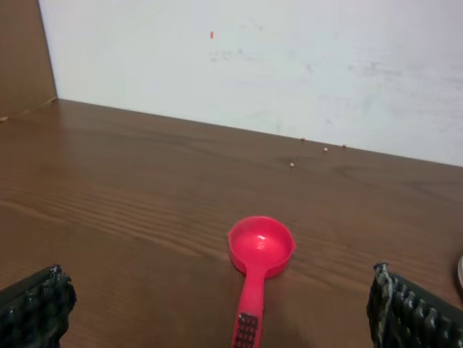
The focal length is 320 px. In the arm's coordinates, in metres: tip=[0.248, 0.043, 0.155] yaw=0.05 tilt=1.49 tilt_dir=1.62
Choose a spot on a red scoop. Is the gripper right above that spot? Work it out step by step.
Red scoop: at (261, 244)
Where the gripper would land: below the picture
Offset right in the picture ≈ 0.047 m
Offset up in the picture ≈ 0.176 m
Picture right, in the arm's axes = (cos(yaw), sin(yaw)) = (cos(0.05), sin(0.05)) = (0.999, 0.050)
Picture up, in the arm's axes = (-sin(yaw), cos(yaw)) = (-0.050, 0.999)
Move = offset right * picture right + offset up * picture up = 0.047 * (0.999, 0.050) + 0.176 * (-0.050, 0.999) = (0.038, 0.178) m
Goal = tip + move = (0.248, 0.043) + (0.038, 0.178) = (0.286, 0.221) m
Length of the move = sqrt(0.038^2 + 0.178^2) = 0.182 m
Lined up (within 0.02 m)? 0.182 >= 0.02, so no
